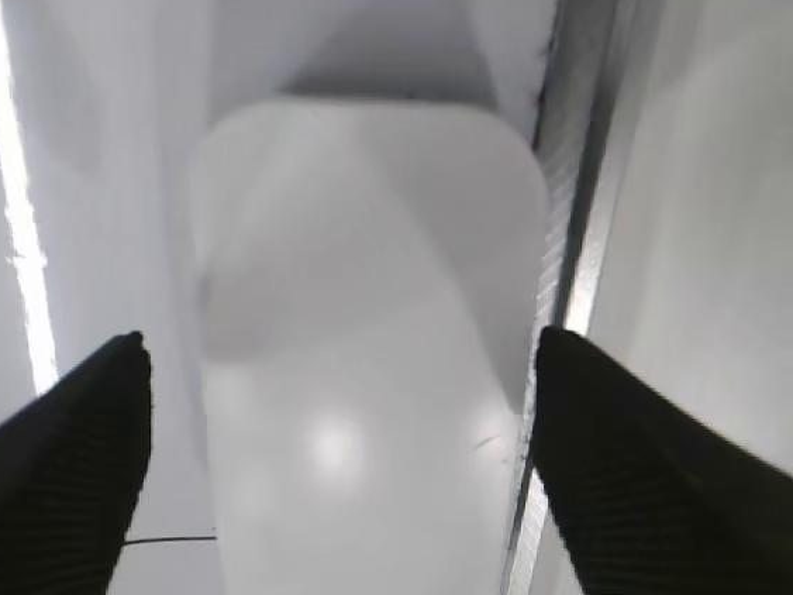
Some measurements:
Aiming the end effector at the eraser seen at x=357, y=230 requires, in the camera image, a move up.
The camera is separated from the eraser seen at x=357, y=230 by eleven centimetres.
